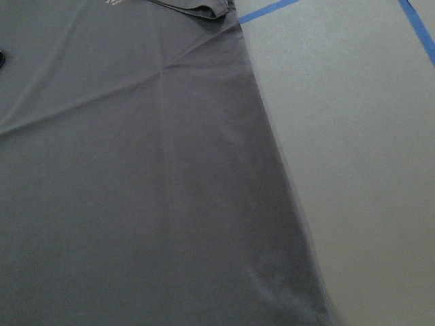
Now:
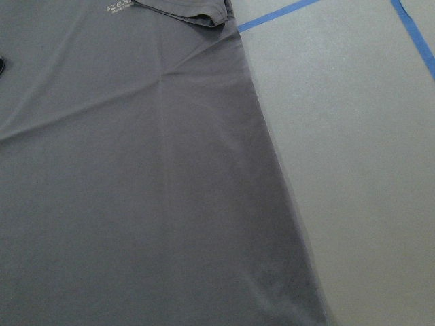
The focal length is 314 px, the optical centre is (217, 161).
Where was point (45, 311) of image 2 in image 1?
[47, 303]
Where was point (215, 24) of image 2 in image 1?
[216, 15]
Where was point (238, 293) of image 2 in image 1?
[240, 285]
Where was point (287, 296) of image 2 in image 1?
[289, 288]
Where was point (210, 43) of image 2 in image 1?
[211, 35]
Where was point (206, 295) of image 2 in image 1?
[208, 287]
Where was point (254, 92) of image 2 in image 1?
[255, 85]
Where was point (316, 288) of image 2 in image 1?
[317, 280]
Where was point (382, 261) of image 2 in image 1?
[383, 253]
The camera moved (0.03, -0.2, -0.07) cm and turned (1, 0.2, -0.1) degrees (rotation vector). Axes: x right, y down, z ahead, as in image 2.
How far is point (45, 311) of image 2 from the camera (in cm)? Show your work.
Match in image 1: (47, 303)
Lens distortion: small
Corrected for the turn = (47, 303) rotated by (-1, -0.2, 0.1) degrees = (44, 310)
Parallax in x = 44 - 45 = -1 px, too small to triangulate
Estimated depth ≈ 34.5 cm
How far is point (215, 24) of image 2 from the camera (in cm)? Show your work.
Match in image 1: (216, 15)
Lens distortion: small
Corrected for the turn = (216, 15) rotated by (-1, -0.2, 0.1) degrees = (215, 22)
Parallax in y = 22 - 24 = -2 px, too small to triangulate
Estimated depth ≈ 39.4 cm
